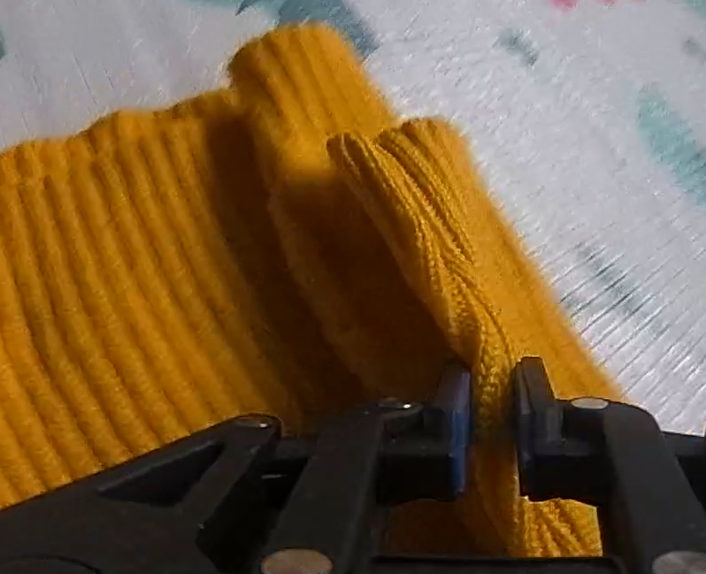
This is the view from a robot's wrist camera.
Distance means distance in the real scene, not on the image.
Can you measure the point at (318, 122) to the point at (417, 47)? approximately 4.6 in
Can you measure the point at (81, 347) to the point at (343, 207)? approximately 3.2 in
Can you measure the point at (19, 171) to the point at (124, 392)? approximately 3.1 in
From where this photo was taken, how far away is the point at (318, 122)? approximately 7.8 in
